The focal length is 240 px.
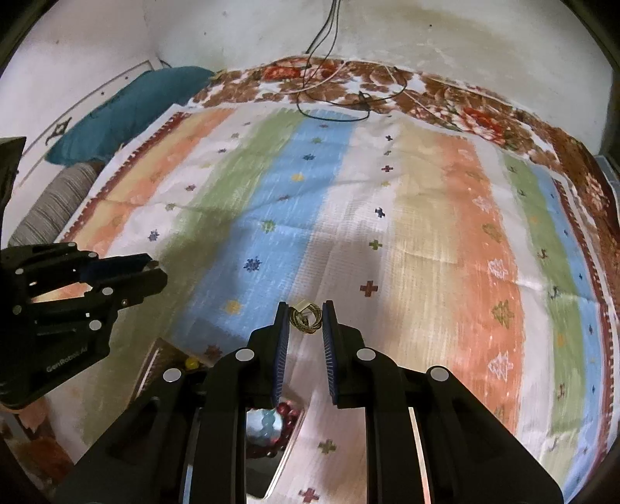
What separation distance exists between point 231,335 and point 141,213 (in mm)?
295

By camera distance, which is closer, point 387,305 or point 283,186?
point 387,305

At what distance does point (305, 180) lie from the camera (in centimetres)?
36.9

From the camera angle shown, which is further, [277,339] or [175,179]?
[175,179]

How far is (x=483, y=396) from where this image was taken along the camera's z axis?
0.564 ft

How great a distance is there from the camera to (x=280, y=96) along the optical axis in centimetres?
58.7

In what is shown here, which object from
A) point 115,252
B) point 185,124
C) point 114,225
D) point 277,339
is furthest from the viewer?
point 185,124

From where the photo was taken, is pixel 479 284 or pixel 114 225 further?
pixel 114 225

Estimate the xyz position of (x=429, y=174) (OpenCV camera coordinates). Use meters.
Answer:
(0.212, -0.139, 0.367)

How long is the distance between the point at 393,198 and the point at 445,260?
119 mm

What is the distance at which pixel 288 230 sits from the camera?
30.9cm

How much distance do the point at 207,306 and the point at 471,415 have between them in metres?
0.27

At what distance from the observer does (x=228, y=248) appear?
0.990ft

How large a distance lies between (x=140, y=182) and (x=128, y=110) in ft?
1.25

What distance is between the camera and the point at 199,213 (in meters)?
0.34

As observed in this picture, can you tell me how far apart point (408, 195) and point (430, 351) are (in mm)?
226

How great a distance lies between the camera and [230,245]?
304 millimetres

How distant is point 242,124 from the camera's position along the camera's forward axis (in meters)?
0.50

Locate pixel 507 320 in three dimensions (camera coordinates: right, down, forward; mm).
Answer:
(251, 85, 215)

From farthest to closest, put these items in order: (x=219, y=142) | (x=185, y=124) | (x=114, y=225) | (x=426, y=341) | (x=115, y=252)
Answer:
(x=185, y=124), (x=219, y=142), (x=114, y=225), (x=115, y=252), (x=426, y=341)

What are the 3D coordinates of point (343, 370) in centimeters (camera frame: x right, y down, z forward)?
(1.2, 4.0, 7.4)

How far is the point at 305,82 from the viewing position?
0.62m

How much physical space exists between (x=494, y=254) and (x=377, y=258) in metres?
0.19
